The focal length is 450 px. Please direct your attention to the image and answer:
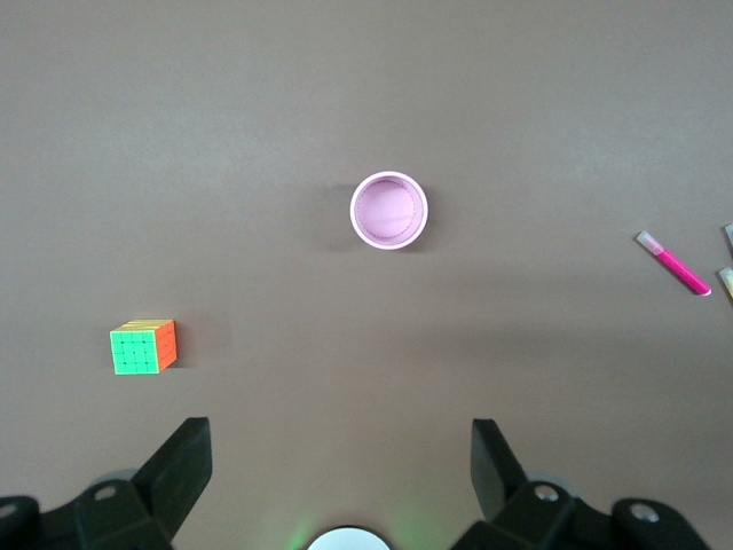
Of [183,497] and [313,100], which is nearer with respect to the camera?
[183,497]

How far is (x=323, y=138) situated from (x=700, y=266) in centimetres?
55.9

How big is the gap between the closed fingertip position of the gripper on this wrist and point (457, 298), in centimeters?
48.7

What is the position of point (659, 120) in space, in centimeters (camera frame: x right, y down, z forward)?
(38.9, -21.4, 59.1)

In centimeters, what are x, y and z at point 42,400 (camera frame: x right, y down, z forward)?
(-48.7, 18.0, 65.6)

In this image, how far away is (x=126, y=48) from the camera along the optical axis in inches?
22.60

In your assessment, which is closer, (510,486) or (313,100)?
(510,486)

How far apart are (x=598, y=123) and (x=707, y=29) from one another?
0.17 metres

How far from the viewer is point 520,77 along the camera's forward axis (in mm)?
581

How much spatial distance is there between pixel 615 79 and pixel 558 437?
511mm

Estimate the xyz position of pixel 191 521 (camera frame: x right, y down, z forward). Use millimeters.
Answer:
(-279, 380, 691)

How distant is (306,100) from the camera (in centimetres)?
58.6

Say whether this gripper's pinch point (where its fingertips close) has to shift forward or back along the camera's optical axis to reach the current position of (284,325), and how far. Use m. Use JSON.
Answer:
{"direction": "forward", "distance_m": 0.474}

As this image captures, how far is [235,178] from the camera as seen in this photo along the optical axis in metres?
0.60

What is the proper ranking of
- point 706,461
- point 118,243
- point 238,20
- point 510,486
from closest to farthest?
point 510,486, point 238,20, point 118,243, point 706,461

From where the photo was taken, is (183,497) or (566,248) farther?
(566,248)

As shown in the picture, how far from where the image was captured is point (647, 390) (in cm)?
65.5

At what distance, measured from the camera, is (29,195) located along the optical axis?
606 mm

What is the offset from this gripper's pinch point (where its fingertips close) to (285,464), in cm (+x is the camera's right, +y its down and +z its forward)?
(-11.7, 21.9, 51.0)

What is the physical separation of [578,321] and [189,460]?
61.7 cm

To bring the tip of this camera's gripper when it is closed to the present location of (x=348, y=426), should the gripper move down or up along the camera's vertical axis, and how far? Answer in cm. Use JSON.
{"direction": "down", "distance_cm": 15.8}

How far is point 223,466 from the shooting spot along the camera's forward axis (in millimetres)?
675

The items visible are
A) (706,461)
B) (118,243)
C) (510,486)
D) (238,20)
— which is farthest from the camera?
(706,461)

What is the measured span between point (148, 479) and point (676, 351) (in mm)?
736

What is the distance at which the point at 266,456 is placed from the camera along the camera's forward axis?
0.67 metres

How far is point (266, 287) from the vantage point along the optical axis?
628mm

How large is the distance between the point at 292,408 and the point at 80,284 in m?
0.35
